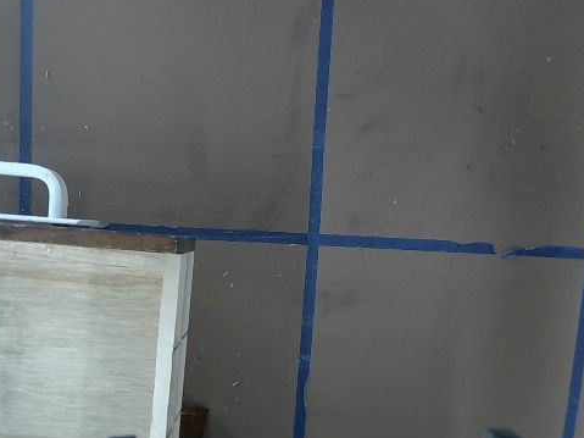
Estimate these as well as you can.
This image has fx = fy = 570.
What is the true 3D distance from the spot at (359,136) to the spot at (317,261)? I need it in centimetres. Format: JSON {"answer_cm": 11.0}
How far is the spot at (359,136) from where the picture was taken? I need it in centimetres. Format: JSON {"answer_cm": 47.4}
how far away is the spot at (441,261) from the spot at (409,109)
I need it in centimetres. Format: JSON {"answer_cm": 13.1}
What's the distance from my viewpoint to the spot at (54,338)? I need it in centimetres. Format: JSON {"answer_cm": 35.7}
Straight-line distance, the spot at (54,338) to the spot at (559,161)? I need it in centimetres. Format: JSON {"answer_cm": 41.5}
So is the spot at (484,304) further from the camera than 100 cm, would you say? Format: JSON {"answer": false}
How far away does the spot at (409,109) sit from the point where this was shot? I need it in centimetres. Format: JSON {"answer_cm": 47.4}
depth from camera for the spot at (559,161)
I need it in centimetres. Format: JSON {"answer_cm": 48.4}
